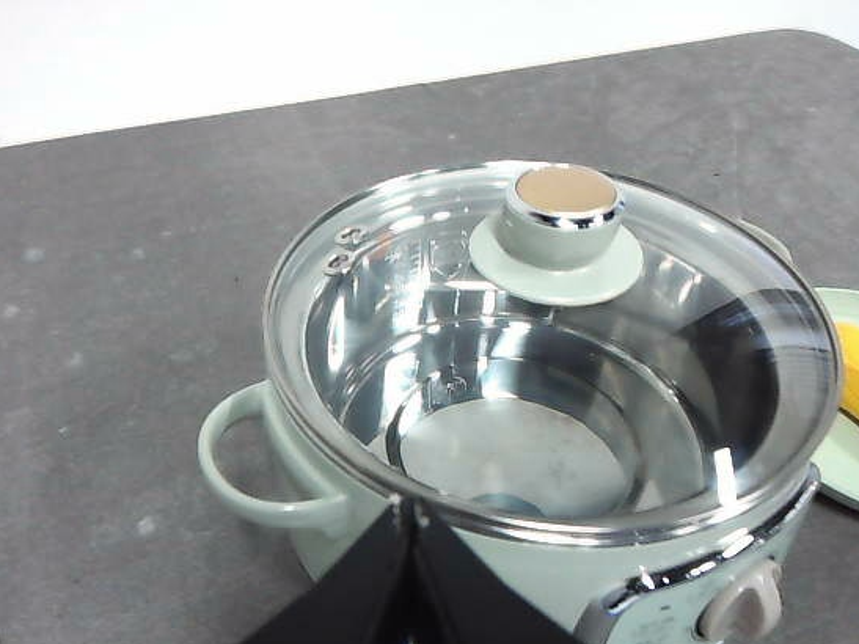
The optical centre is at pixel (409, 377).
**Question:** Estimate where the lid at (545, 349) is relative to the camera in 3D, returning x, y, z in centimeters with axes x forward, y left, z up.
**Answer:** 42.1, -8.1, 1.7

